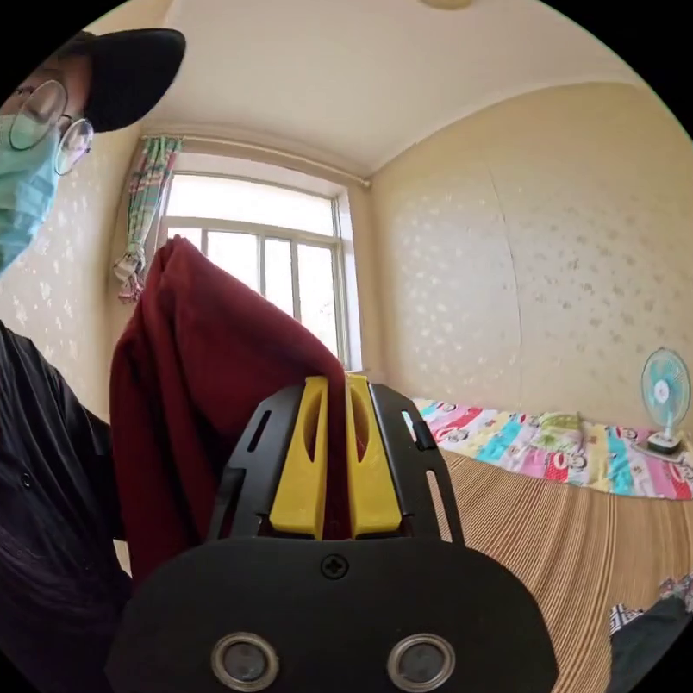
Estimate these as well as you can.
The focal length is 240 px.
> Camera-to-spot at [316, 226] range?
2.71 m, roughly.
> Find the distance between the spot at [527, 446] and the camera.
I'd say 1.07 m.
> Find the distance between the spot at [465, 583] and the camera.
It's about 0.03 m away.
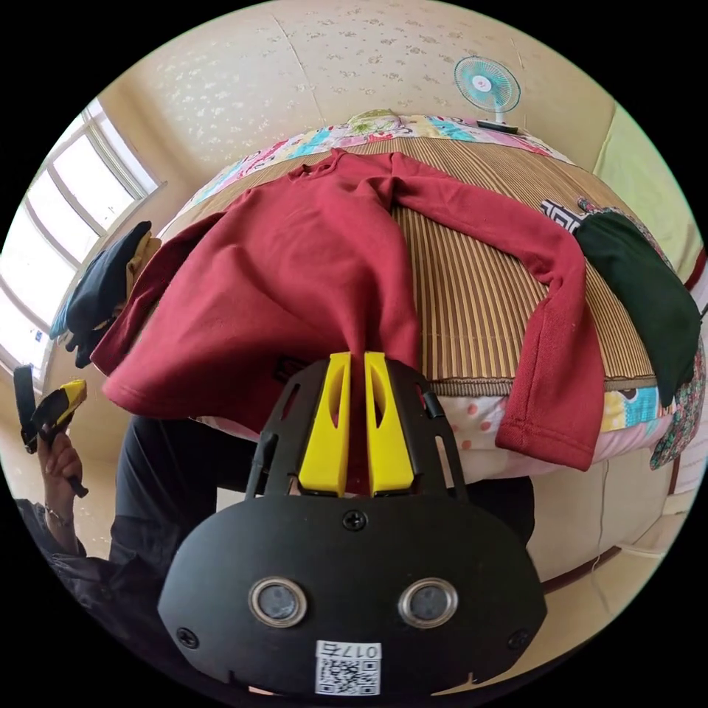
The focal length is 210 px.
> Camera-to-spot at [448, 349] range?
0.18 m, roughly.
> Find the distance between the spot at [473, 290] and the camera.
I'd say 0.19 m.
> Find the distance between the spot at [445, 198] and the camera.
It's about 0.24 m away.
